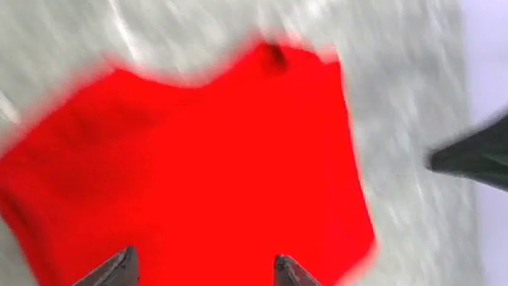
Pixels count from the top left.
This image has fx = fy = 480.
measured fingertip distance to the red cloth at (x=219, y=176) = 18.2 centimetres
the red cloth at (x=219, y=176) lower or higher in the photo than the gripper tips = higher
